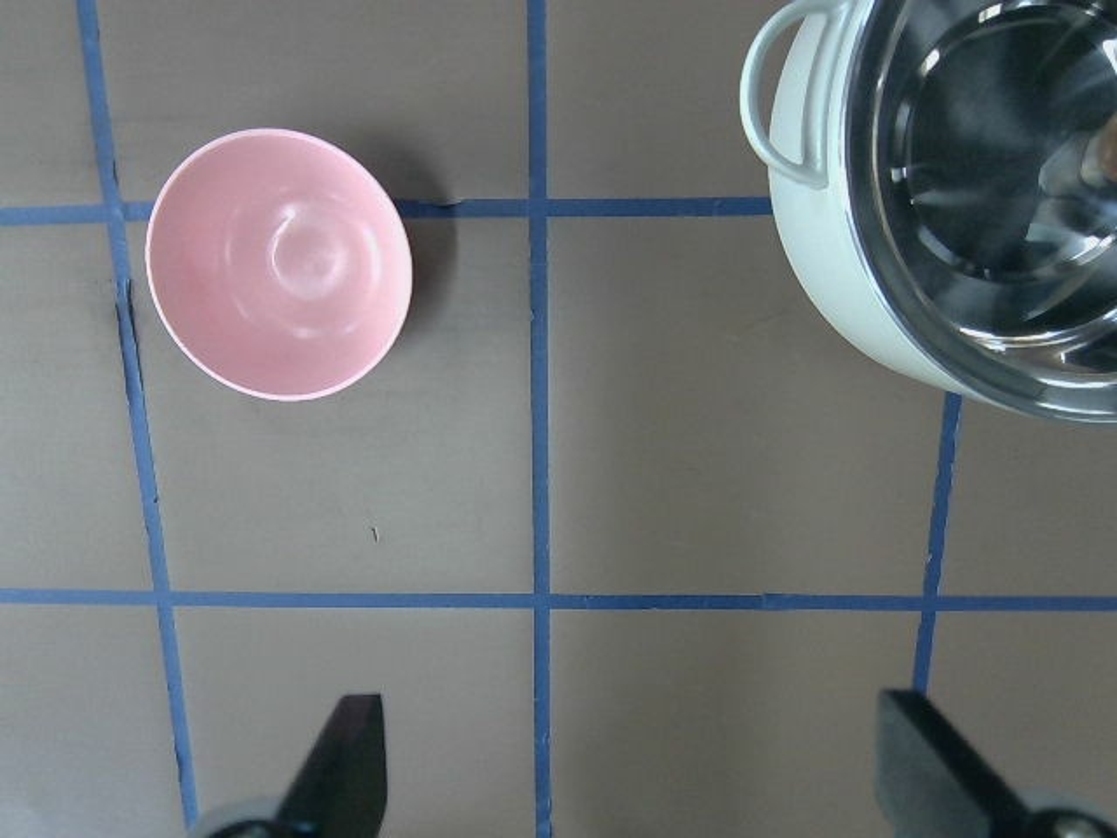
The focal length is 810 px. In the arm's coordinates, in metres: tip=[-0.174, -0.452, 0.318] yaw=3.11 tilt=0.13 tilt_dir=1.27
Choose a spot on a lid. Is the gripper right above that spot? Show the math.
Lid: at (983, 103)
Spot straight below the gripper: (603, 395)
Error right in the picture ≈ 0.182 m
Error up in the picture ≈ 0.153 m
Picture right, in the arm's axes = (cos(yaw), sin(yaw)) = (cos(3.11), sin(3.11)) = (-1.000, 0.032)
Picture up, in the arm's axes = (-sin(yaw), cos(yaw)) = (-0.032, -1.000)
Move = error right × picture right + error up × picture up = 0.182 × (-1.000, 0.032) + 0.153 × (-0.032, -1.000) = (-0.187, -0.147) m
Goal = tip + move = (-0.174, -0.452) + (-0.187, -0.147) = (-0.361, -0.599) m
Length of the move = √((-0.187)² + (-0.147)²) = 0.238 m
Lined up (within 0.02 m)? 0.238 ≥ 0.02, so no
